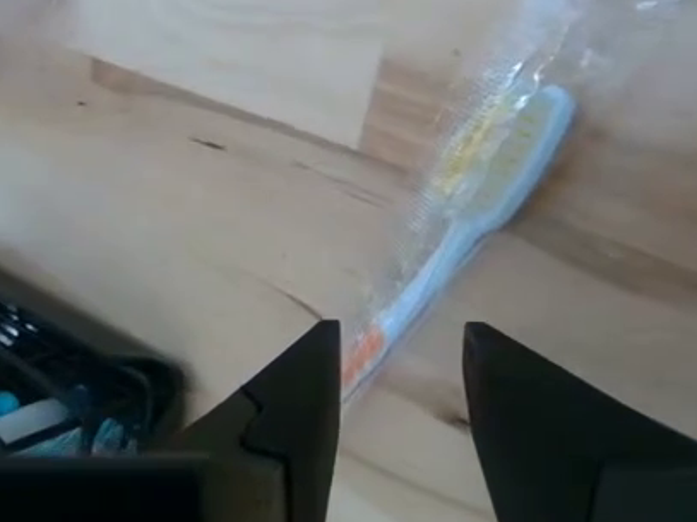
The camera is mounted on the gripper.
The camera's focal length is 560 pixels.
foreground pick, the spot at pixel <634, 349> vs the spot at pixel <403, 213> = spot at pixel <634, 349>
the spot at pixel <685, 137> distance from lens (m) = 0.099
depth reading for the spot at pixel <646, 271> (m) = 0.106
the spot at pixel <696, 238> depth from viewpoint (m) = 0.100
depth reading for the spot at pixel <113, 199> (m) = 0.194
